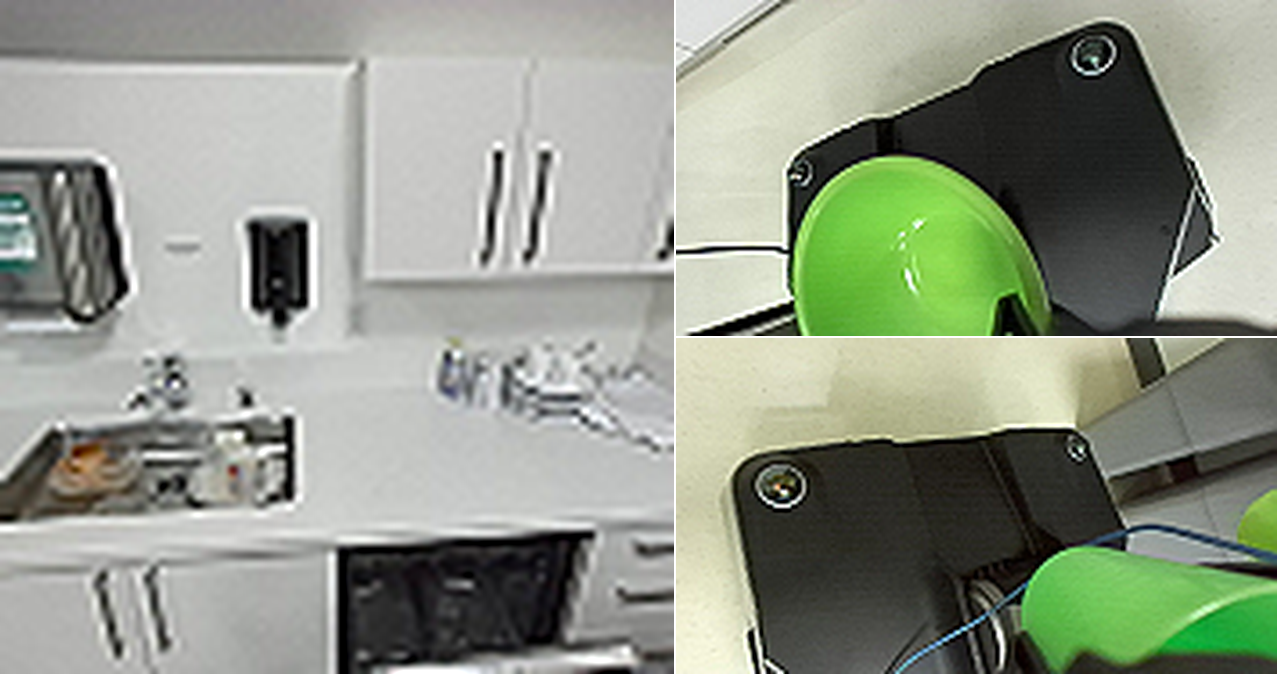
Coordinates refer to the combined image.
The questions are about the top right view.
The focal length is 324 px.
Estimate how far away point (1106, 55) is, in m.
0.414
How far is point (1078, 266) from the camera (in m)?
0.383
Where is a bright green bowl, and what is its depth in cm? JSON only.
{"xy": [917, 255], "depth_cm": 17.4}
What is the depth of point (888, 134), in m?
0.596
